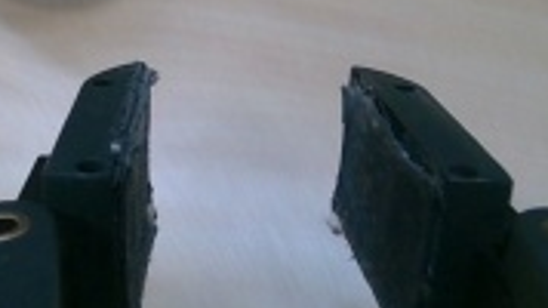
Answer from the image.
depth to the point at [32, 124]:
7 inches
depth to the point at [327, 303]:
6 inches
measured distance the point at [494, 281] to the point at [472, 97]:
4 inches
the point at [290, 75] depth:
7 inches
